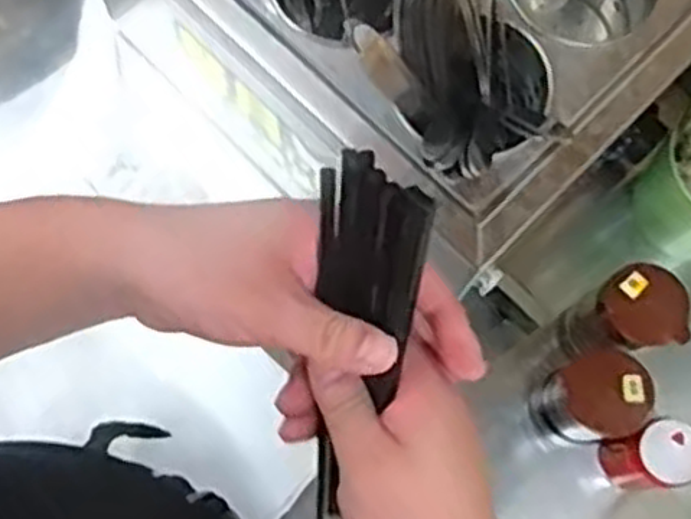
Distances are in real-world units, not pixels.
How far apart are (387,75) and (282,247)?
30.2 centimetres

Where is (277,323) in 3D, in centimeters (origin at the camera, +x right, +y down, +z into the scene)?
(-2.9, 2.7, 39.3)

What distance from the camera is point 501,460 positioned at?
894 mm

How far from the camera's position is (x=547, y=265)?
1023 mm

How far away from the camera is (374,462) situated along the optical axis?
40.7 centimetres

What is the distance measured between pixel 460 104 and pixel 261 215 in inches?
11.04

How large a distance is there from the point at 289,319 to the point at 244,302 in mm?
20

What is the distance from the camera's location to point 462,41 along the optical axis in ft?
2.08

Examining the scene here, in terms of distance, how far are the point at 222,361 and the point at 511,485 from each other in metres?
0.31

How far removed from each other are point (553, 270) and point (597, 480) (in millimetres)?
250

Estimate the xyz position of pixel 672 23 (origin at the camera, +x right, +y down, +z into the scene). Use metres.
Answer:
(0.211, -0.154, 0.625)

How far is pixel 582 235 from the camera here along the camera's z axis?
1.00 meters

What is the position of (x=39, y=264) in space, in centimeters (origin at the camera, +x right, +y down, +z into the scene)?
(-13.3, 0.2, 40.0)

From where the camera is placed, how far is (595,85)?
24.10 inches

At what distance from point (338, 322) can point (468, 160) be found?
0.20m

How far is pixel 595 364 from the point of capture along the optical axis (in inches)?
26.55

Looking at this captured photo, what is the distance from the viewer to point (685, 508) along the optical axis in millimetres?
789

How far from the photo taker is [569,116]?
0.60 m
